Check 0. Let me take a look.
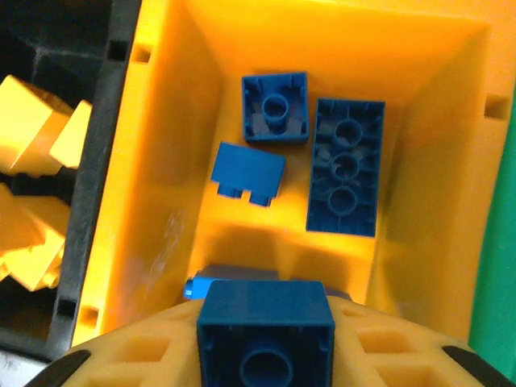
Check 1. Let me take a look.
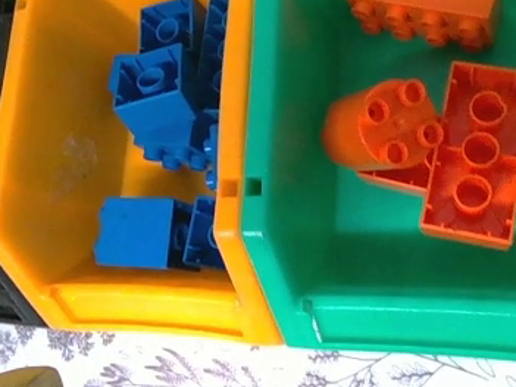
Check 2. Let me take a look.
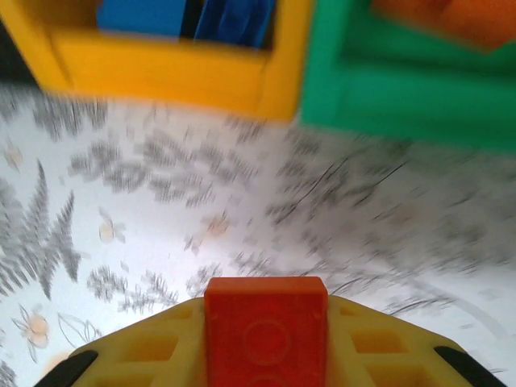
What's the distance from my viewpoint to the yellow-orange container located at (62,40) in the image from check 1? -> 277 mm
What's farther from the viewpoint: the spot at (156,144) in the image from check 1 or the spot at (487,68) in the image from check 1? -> the spot at (156,144) in the image from check 1
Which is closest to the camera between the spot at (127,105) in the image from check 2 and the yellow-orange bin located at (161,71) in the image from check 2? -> the yellow-orange bin located at (161,71) in the image from check 2
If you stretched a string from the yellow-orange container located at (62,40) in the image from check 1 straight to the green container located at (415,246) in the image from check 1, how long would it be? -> 190 mm
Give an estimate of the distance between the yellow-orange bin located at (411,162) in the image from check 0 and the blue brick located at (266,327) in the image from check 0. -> 102 mm
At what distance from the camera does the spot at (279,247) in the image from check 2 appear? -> 167 mm
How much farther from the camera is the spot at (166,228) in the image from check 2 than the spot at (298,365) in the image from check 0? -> 101 mm
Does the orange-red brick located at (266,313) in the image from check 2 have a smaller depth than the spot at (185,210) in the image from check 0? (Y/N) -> Y
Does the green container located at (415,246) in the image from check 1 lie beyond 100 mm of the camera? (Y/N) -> Y
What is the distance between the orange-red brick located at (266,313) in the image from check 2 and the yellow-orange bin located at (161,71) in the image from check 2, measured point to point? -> 108 mm
